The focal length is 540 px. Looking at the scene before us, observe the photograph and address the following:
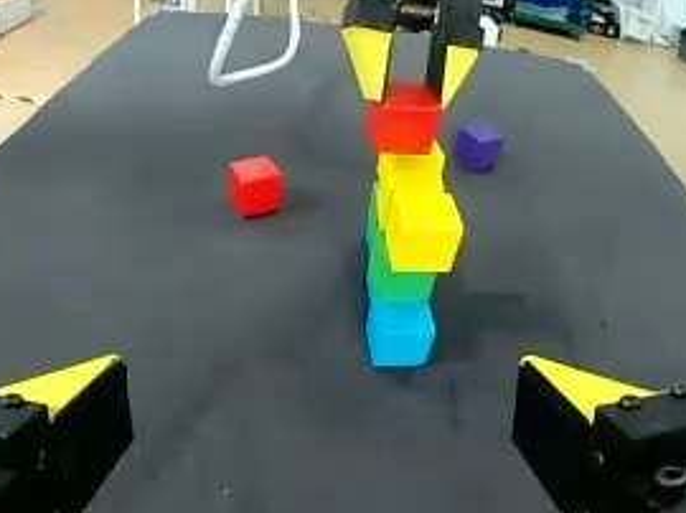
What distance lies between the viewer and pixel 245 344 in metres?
0.296

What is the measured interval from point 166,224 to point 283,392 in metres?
0.158

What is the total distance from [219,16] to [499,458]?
0.696 metres

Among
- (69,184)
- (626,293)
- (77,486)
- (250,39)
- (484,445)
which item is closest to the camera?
(77,486)

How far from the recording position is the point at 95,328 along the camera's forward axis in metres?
0.286

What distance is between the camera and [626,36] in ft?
12.681

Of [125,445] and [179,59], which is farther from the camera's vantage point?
[179,59]

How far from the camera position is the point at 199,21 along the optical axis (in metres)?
0.698

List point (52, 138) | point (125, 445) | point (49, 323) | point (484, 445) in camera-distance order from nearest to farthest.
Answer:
point (125, 445), point (484, 445), point (49, 323), point (52, 138)

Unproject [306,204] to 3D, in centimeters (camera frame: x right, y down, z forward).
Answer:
(-2.8, -3.9, 40.2)

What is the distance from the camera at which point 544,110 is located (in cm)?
59.0

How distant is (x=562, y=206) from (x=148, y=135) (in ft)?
1.217

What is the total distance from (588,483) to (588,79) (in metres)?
0.753

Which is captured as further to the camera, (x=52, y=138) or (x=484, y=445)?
(x=52, y=138)

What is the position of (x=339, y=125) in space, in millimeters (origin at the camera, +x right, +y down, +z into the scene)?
(-4, -124, 500)

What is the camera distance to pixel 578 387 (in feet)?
0.291

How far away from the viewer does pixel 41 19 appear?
9.113 ft

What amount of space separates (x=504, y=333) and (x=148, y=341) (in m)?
0.211

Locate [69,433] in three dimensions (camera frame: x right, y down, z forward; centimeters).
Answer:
(-4.5, 3.1, 7.9)

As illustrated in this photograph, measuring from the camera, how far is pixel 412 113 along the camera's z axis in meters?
0.265

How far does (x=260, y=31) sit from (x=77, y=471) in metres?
0.688

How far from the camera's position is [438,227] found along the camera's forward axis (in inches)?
9.97

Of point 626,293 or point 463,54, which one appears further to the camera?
point 626,293
